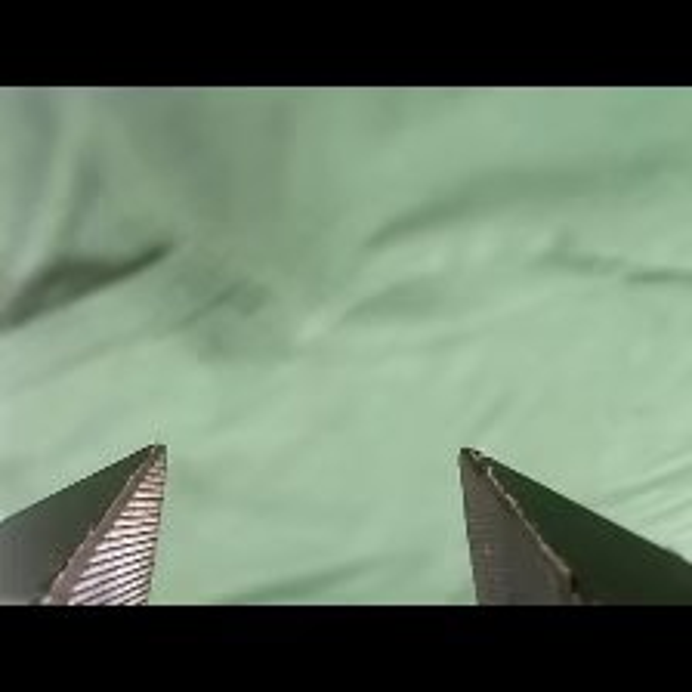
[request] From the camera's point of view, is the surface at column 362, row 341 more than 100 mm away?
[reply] yes
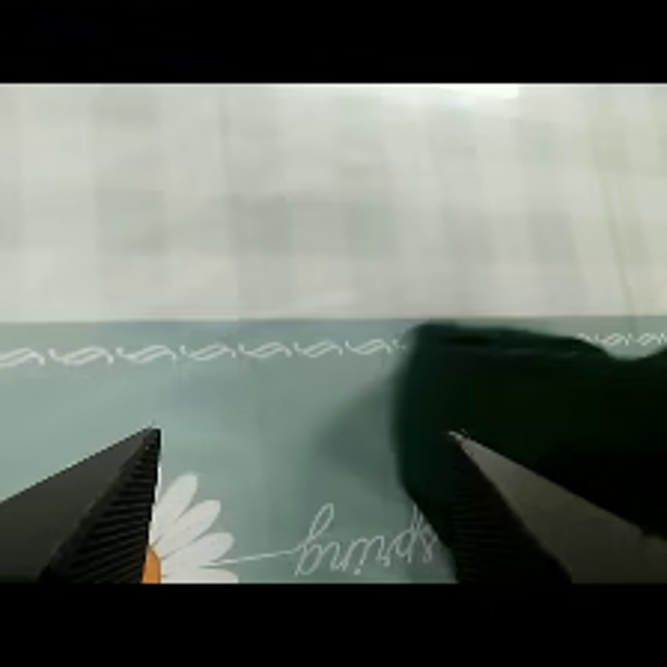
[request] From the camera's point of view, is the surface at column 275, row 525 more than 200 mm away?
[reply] yes
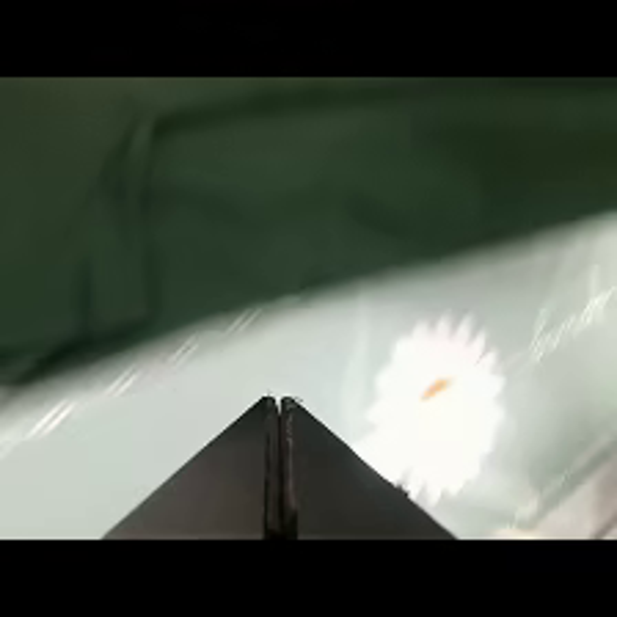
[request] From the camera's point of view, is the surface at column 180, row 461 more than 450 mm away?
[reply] no
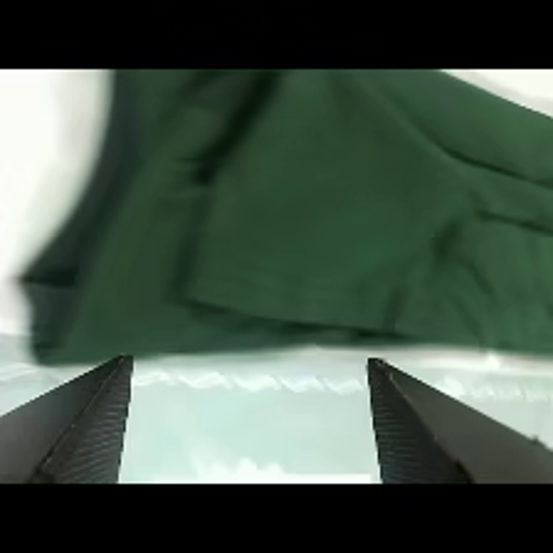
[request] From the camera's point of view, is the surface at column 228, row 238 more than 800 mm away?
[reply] no
